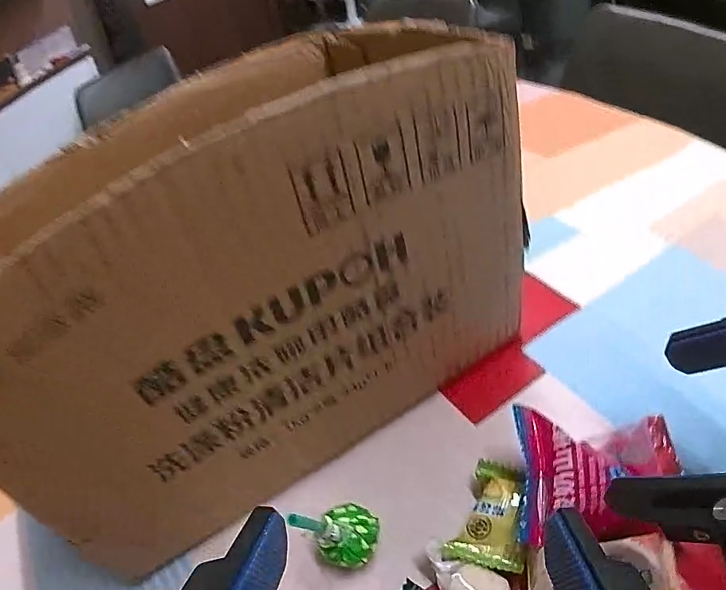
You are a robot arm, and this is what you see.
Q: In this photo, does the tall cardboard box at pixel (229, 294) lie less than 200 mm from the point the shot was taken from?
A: Yes.
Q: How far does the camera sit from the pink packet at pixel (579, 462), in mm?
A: I'd estimate 154 mm.
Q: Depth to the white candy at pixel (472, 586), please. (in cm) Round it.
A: I'd say 15 cm.
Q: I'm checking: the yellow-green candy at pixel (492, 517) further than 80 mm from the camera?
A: Yes.
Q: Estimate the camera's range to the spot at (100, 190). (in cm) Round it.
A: Estimated at 23 cm.
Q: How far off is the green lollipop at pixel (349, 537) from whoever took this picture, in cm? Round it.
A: It's about 16 cm away.
